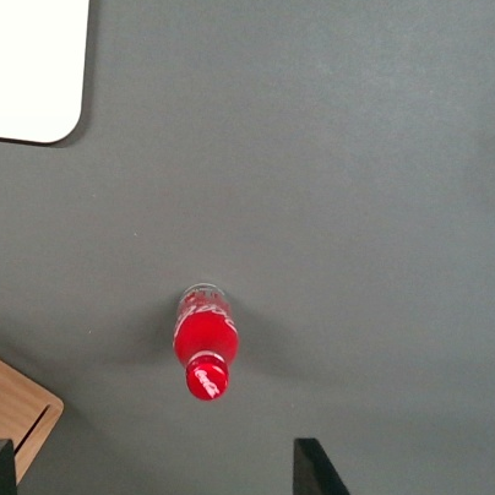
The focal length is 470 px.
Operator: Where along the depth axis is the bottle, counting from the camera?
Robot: 34.5cm.
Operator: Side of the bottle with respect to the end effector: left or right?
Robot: Right, judging by the image.
